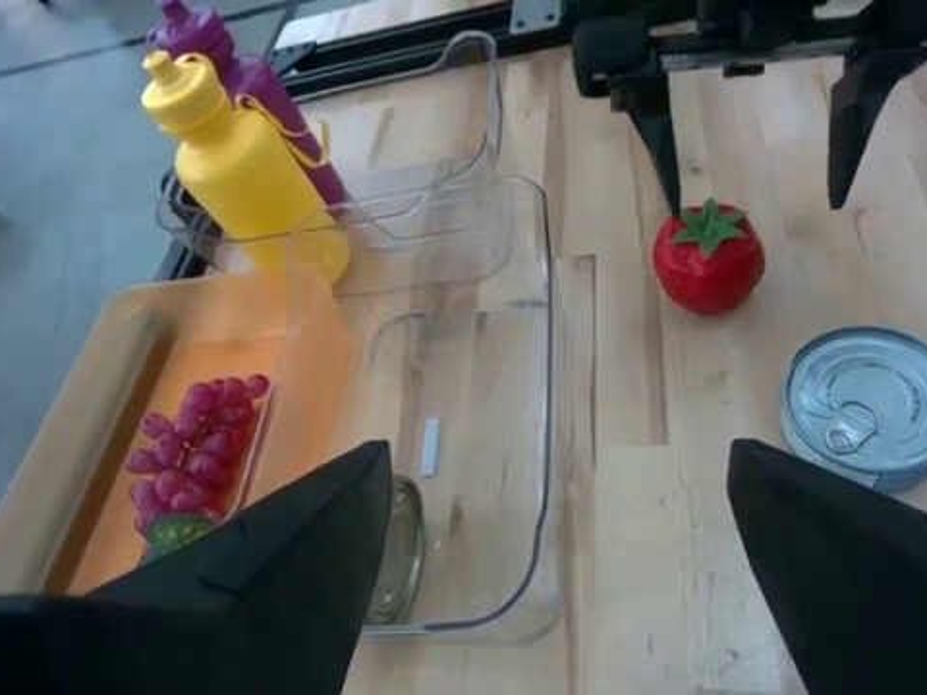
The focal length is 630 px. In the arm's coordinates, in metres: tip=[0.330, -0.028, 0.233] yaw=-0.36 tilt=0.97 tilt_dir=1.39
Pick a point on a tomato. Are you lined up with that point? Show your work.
Tomato: at (709, 257)
Where the gripper would land if lowered vertically: (656, 667)
Error right in the picture ~ 0.061 m
Error up in the picture ~ 0.205 m
Picture right, in the arm's axes = (cos(yaw), sin(yaw)) = (cos(-0.36), sin(-0.36)) = (0.936, -0.352)
Picture up, in the arm's axes = (-sin(yaw), cos(yaw)) = (0.352, 0.936)
Move = error right * picture right + error up * picture up = 0.061 * (0.936, -0.352) + 0.205 * (0.352, 0.936) = (0.129, 0.170) m
Goal = tip + move = (0.330, -0.028) + (0.129, 0.170) = (0.459, 0.142) m
Distance to move = sqrt(0.129**2 + 0.170**2) = 0.213 m
Lined up (within 0.02 m)? 0.213 >= 0.02, so no
